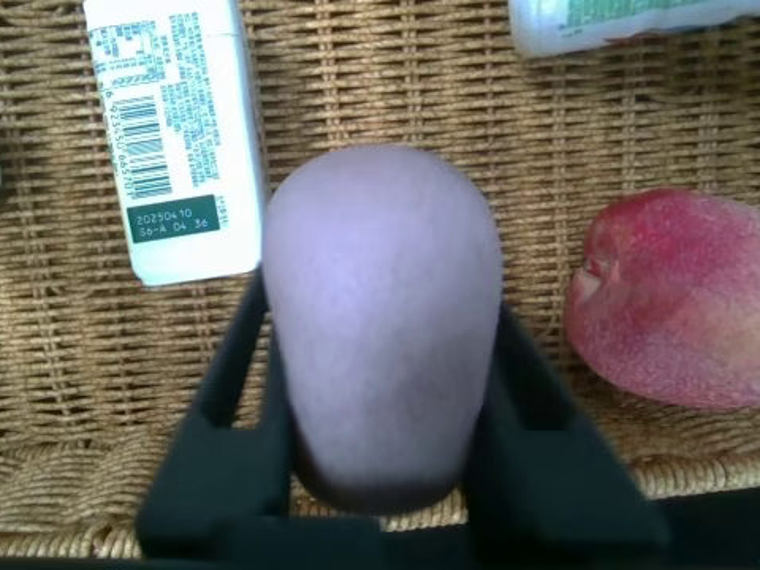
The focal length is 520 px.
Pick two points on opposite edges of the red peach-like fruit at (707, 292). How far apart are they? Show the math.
True size ≈ 6.3 cm
Opposite edges: (676, 404), (734, 202)
Size in pixels = √((734 - 676)² + (404 - 202)²) = 210 px
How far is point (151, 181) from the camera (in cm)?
14.5
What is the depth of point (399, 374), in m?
0.081
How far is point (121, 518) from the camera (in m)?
0.145
